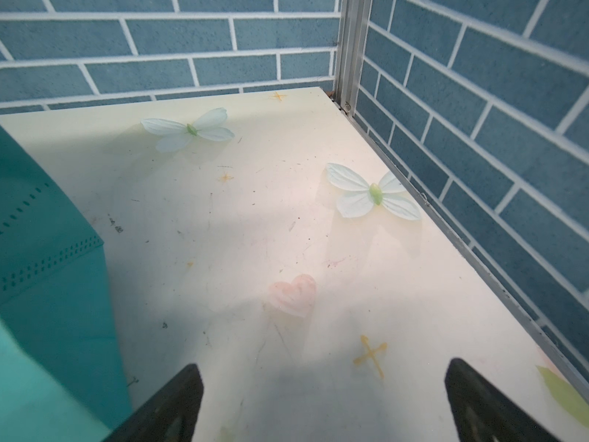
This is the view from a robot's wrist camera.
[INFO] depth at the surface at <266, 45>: 15 inches
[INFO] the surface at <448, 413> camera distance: 5 inches
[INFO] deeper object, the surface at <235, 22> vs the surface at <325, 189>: The surface at <235, 22>
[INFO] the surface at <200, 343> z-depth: 7 inches
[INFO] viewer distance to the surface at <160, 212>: 10 inches
